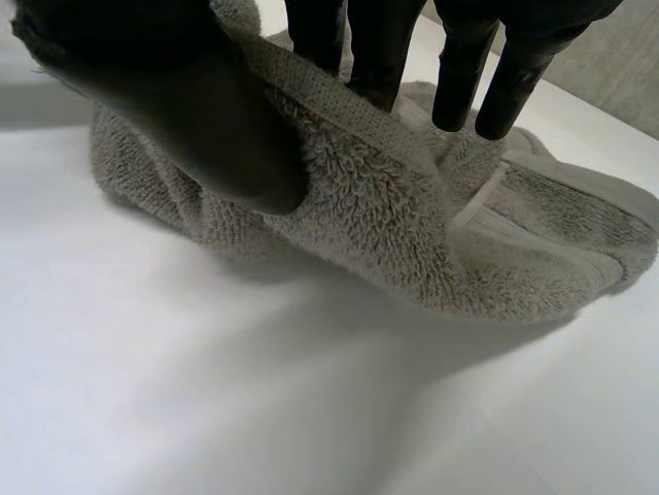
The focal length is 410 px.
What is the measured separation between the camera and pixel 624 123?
548mm

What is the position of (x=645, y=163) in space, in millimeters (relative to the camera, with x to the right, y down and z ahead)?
(373, -94, 470)

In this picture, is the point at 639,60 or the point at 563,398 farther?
the point at 639,60

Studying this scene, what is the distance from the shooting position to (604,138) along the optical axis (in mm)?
499

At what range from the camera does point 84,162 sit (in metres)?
0.305

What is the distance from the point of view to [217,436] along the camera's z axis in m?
0.199

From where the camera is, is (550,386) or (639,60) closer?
(550,386)

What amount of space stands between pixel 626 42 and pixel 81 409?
707 mm

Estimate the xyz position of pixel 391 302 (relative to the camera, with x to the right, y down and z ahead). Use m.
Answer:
(0.043, 0.038, 0.263)

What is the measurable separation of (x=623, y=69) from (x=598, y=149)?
0.162 metres

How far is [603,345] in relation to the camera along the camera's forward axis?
0.855ft

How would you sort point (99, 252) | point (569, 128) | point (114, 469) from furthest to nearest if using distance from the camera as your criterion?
point (569, 128) > point (99, 252) > point (114, 469)

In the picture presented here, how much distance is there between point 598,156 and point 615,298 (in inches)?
9.68

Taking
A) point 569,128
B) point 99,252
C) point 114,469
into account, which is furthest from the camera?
point 569,128

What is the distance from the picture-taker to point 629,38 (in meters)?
0.528

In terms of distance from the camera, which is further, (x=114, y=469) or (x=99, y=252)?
(x=99, y=252)

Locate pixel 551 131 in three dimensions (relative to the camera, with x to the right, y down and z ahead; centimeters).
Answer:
(27.1, -13.5, 48.4)

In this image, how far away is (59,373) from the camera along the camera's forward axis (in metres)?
0.210

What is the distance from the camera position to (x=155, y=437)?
0.195 m

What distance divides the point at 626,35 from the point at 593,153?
0.201m

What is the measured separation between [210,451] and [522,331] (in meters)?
0.199

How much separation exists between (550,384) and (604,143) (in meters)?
0.383

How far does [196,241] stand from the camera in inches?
10.64
